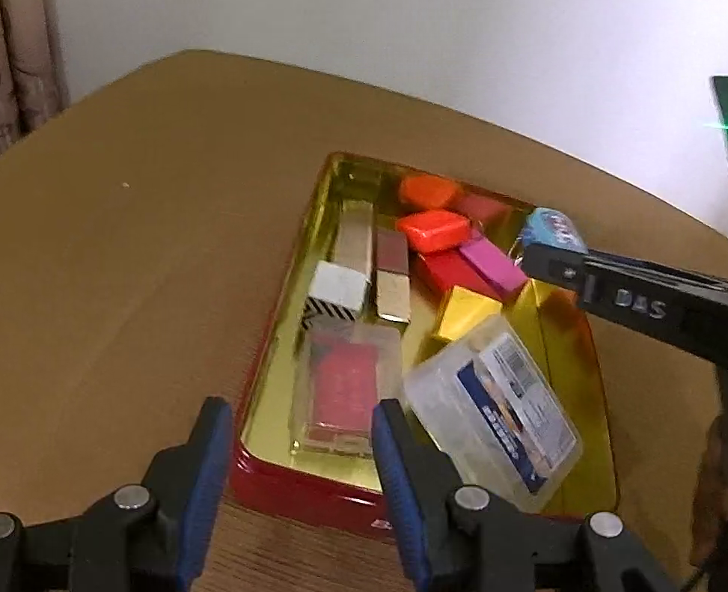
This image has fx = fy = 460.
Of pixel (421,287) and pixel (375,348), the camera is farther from pixel (421,287).
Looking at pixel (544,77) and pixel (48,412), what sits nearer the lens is pixel (48,412).
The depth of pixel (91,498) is 18.8 centimeters.
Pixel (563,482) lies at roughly 22.2 centimeters from the camera.
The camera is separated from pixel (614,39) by 45.0 centimeters.
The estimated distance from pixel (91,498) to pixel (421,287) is 24.8 centimeters.
